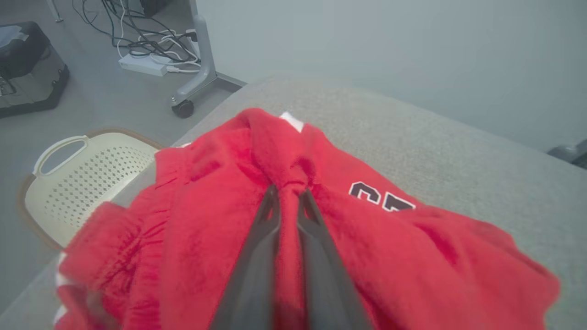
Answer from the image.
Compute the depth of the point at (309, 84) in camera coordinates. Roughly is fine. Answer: approximately 26 cm
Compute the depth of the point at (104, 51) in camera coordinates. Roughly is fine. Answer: approximately 94 cm
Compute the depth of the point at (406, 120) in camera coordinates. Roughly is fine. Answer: approximately 22 cm
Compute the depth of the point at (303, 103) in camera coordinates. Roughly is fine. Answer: approximately 23 cm
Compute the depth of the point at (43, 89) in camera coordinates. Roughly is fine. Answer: approximately 68 cm
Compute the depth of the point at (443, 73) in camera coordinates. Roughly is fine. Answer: approximately 45 cm
